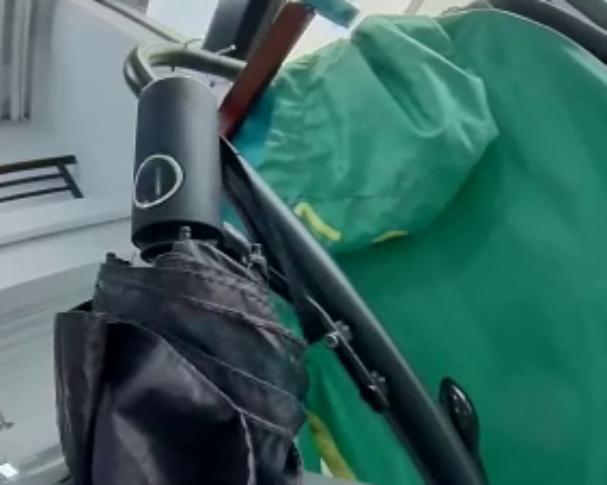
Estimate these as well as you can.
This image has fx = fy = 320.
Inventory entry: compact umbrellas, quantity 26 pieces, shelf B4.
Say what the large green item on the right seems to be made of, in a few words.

Fabric

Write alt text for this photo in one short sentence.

A folded black umbrella hangs beside a curved black tube and green fabric.

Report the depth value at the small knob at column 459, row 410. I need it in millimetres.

173 mm

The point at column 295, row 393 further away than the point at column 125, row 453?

yes

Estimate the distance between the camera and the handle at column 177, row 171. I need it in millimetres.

112 mm

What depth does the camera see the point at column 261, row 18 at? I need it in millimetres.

1517 mm

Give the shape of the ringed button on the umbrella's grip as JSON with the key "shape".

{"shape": "oval"}

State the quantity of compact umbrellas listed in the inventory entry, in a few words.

26 pieces

